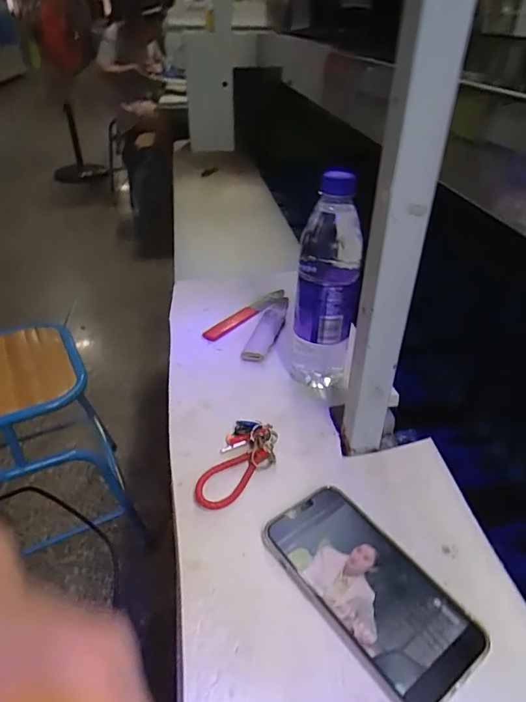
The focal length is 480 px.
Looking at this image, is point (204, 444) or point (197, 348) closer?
point (204, 444)

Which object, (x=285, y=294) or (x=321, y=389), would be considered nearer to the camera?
(x=321, y=389)

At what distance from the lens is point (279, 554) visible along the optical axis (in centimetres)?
37.2

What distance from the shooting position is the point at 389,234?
33.5 cm

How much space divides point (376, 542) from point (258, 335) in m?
0.30

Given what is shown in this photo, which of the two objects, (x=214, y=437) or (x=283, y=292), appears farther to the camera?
(x=283, y=292)

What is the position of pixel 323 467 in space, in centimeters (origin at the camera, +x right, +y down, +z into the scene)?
(5.6, 11.0, 44.8)

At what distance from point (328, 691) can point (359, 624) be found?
0.04m

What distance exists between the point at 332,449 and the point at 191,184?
1063 millimetres

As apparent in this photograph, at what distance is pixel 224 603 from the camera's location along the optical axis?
348 mm

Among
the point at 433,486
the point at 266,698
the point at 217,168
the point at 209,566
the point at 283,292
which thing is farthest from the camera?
the point at 217,168

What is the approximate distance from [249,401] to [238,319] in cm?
15.9

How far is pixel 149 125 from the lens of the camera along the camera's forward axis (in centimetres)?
262.1

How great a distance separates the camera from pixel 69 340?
40.52 inches

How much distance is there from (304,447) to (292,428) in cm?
2.6

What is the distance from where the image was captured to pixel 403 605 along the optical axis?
0.34 meters

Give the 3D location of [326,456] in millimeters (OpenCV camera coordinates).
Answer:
(61, 101, 460)

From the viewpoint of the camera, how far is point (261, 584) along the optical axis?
358 millimetres

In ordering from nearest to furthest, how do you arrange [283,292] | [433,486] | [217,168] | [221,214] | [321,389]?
[433,486], [321,389], [283,292], [221,214], [217,168]

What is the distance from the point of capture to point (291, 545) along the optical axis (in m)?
0.37

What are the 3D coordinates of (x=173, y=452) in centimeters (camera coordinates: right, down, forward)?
(-8.7, 9.9, 46.5)

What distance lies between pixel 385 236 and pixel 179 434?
0.926 feet

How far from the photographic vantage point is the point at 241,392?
1.753 ft
